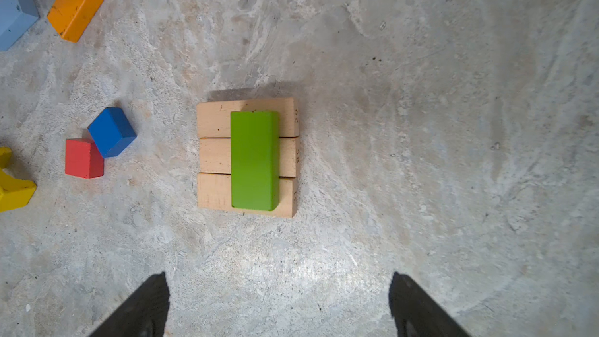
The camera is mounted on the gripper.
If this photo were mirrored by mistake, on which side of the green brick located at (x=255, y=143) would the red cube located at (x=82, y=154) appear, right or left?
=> Right.
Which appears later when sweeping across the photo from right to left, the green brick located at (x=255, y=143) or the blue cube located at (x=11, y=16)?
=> The blue cube.
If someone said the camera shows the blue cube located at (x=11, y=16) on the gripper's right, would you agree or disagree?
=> Disagree.
